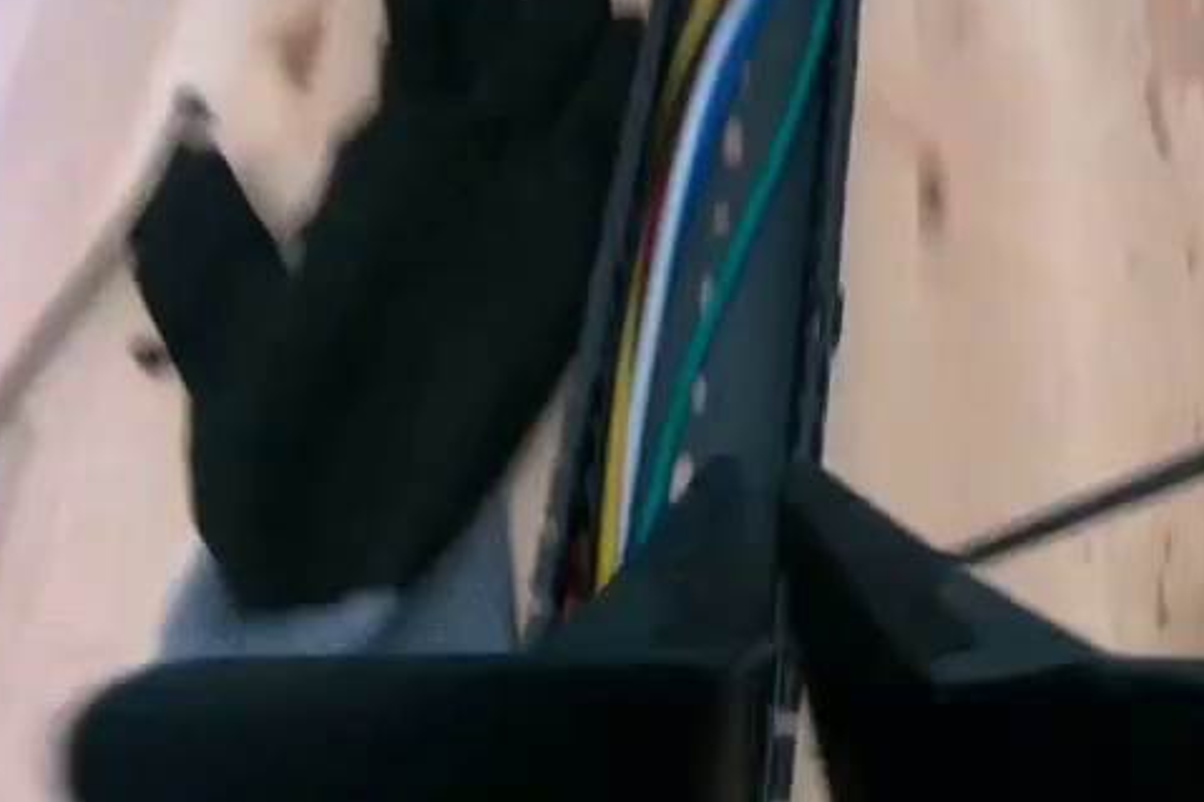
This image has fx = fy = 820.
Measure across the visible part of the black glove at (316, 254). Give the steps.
Real size ≈ 11.7 cm
Opposite edges: (144, 219), (583, 310)
Size in pixels = √((583 − 144)² + (310 − 219)²) = 448 px
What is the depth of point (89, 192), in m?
0.224
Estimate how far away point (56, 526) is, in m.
0.194
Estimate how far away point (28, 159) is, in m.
0.227
